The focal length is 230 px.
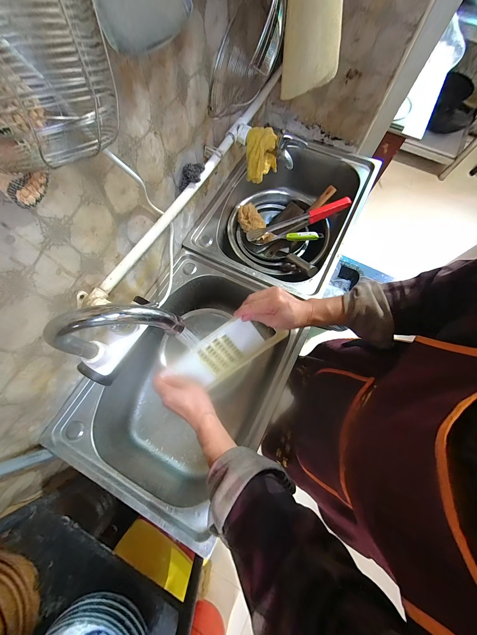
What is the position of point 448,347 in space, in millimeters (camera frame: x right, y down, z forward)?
(230, 33, 255)

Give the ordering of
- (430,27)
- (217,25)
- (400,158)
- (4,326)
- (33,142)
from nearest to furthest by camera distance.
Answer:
(33,142) < (4,326) < (217,25) < (430,27) < (400,158)

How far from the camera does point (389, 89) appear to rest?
600mm

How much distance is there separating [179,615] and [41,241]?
0.67m

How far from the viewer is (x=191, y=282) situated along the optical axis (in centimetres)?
65.1

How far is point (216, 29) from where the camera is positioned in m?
0.41

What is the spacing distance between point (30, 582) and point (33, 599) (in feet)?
0.08

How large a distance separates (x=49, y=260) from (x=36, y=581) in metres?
0.55

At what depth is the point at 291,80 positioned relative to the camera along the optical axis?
453 millimetres

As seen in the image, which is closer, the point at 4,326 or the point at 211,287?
the point at 4,326

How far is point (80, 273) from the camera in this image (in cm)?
38.5

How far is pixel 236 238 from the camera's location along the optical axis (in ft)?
2.57

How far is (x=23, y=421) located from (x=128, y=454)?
243mm

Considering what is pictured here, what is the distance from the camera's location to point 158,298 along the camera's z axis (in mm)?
617

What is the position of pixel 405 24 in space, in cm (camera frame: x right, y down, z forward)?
(35.8, -62.8, 49.9)

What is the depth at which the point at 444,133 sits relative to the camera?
1.69m

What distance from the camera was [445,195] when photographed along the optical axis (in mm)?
1837

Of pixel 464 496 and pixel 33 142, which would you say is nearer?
pixel 464 496

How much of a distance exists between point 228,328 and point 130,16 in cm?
39.8

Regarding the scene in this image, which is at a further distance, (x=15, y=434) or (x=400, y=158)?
(x=400, y=158)

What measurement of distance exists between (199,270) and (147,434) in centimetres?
48.1

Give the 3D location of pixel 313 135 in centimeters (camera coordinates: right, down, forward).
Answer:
(25.0, -60.9, 77.7)

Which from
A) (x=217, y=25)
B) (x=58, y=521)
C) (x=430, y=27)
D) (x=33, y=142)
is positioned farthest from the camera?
(x=430, y=27)
